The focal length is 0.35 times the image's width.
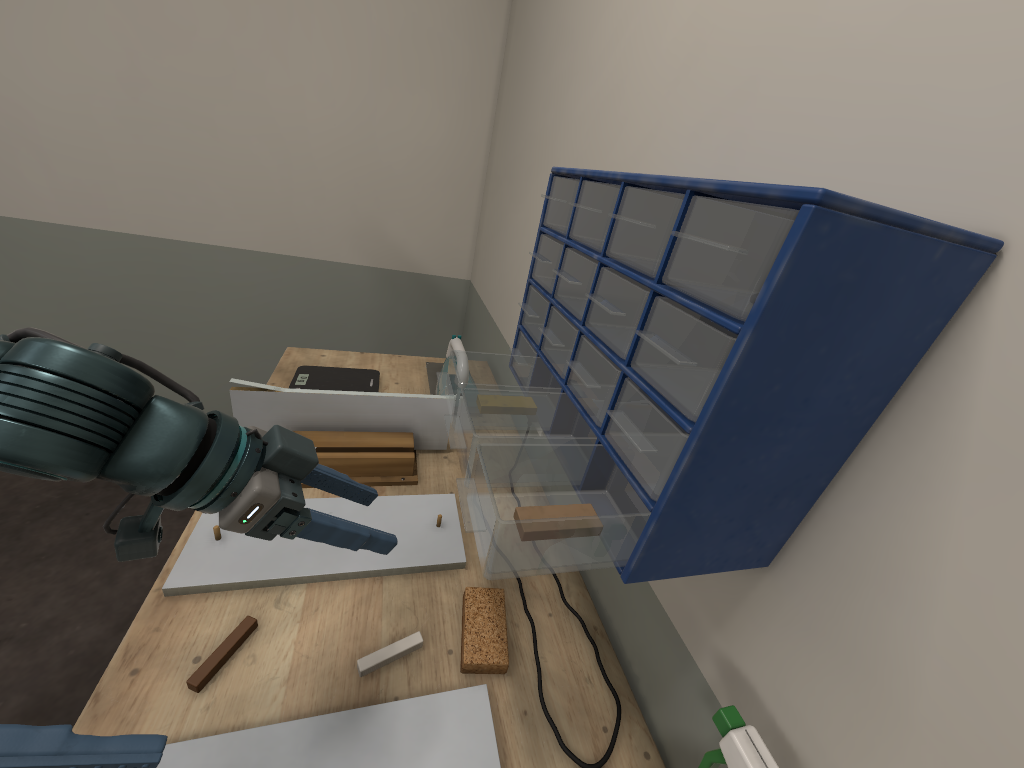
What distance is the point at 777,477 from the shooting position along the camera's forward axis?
30.4 cm

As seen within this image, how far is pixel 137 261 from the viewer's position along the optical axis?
148.7 cm

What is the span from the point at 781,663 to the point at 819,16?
591 millimetres

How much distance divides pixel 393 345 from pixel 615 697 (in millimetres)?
1651

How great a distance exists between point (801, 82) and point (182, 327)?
6.788ft

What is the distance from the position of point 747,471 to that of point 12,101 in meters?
2.156

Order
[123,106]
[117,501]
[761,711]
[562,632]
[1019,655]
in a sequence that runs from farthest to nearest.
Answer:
[117,501]
[123,106]
[562,632]
[761,711]
[1019,655]

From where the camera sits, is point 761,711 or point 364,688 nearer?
point 761,711

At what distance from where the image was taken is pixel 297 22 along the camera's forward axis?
1.282m

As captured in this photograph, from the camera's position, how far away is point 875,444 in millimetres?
301

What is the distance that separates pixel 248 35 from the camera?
1269 mm

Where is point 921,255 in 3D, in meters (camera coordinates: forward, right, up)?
(0.228, 0.237, 0.074)

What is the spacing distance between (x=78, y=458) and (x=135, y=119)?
5.715ft

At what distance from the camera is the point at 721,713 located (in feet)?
0.999

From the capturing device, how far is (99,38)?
1194 millimetres

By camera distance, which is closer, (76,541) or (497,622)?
(497,622)

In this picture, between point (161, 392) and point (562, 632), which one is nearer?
point (562, 632)

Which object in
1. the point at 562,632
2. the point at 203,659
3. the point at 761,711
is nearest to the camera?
the point at 761,711

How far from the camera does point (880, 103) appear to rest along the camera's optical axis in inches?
12.20

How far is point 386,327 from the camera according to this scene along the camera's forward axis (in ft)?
6.054

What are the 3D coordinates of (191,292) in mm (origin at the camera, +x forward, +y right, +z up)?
(1580, -1285, 367)

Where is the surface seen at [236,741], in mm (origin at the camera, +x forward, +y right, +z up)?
(421, -294, -382)

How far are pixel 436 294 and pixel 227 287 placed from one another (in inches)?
32.99
